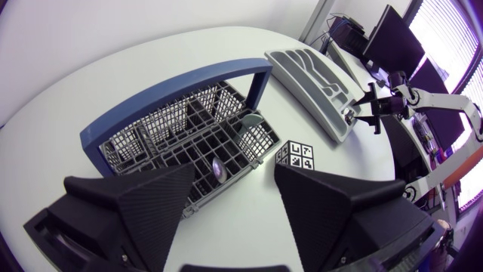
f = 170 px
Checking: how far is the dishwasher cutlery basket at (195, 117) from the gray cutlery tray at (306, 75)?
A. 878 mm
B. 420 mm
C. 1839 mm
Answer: B. 420 mm
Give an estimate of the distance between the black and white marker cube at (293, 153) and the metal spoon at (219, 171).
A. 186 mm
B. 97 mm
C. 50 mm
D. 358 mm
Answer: A. 186 mm
